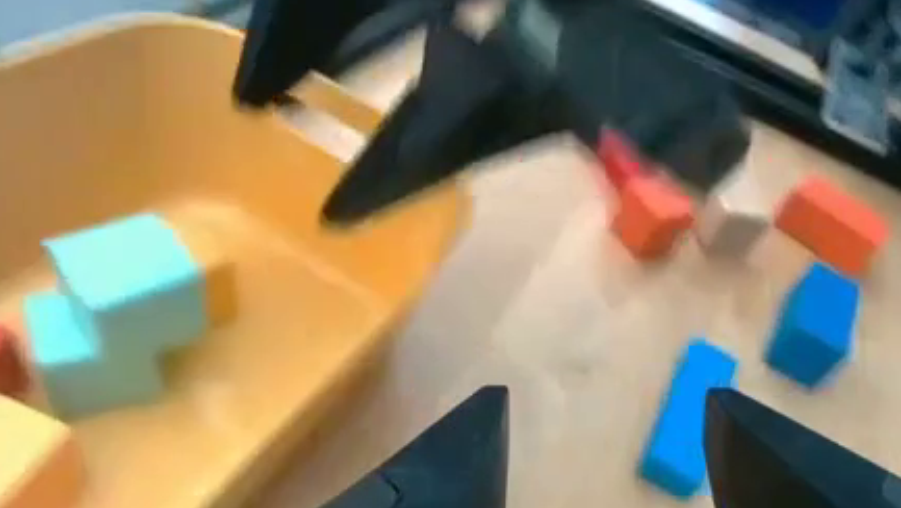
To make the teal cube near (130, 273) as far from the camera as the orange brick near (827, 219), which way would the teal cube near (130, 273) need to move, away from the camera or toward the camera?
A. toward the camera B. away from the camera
B

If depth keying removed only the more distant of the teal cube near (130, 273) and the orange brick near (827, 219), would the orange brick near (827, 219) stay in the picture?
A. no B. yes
A

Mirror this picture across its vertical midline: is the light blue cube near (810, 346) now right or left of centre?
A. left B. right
A

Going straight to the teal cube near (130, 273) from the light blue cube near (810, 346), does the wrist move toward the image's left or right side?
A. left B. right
A

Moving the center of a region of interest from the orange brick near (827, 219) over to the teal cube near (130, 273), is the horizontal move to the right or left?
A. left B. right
A

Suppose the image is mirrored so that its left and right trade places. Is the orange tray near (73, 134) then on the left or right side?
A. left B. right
B

